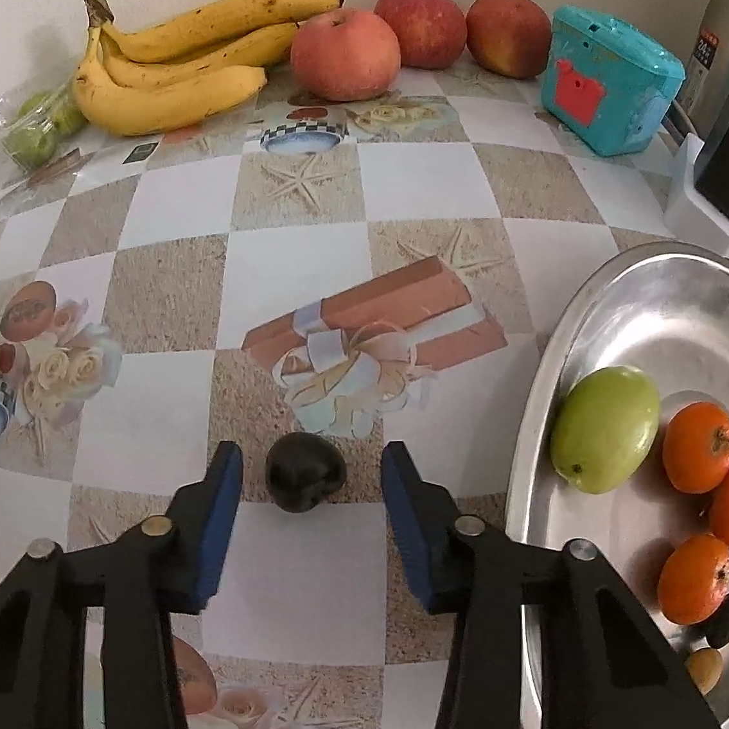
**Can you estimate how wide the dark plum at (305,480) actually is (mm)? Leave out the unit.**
26

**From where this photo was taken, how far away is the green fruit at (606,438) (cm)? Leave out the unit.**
9.4

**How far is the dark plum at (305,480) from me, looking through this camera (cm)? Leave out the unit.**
11.7

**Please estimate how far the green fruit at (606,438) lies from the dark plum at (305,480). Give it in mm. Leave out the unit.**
97

